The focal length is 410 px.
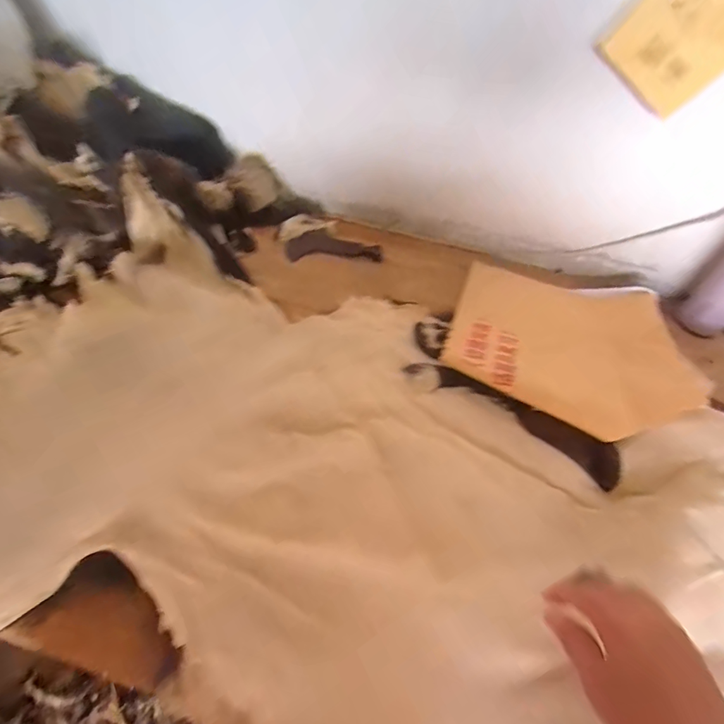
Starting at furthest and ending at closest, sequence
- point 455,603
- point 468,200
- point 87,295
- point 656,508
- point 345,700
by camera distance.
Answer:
point 468,200
point 87,295
point 656,508
point 455,603
point 345,700

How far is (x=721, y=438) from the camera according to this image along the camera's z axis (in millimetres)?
410

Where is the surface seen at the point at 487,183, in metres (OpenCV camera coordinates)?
(0.222, -0.316, 0.720)

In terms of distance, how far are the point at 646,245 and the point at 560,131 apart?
0.765ft

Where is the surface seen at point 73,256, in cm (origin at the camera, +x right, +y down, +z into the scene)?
(-39.5, -14.4, 55.8)

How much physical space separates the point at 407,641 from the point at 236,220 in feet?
2.179

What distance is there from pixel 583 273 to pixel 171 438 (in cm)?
71.4

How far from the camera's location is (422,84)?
0.615 meters

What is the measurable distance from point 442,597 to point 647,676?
0.155m

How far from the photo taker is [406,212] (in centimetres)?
77.2

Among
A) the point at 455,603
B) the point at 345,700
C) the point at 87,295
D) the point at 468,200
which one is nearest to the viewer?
the point at 345,700

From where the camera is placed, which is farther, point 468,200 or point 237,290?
point 468,200

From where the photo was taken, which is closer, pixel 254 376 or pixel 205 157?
pixel 254 376

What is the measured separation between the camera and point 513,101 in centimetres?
64.4

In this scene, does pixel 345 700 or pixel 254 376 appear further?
pixel 254 376

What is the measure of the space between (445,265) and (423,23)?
33.9cm

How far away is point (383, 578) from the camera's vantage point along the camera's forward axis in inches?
14.08

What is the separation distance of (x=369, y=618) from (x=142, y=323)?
1.392ft

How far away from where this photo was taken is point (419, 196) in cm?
75.1

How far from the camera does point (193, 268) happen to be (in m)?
0.596

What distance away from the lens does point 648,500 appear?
0.409m

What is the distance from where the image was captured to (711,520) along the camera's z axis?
0.380 m

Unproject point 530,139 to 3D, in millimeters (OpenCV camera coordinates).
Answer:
(278, -366, 670)
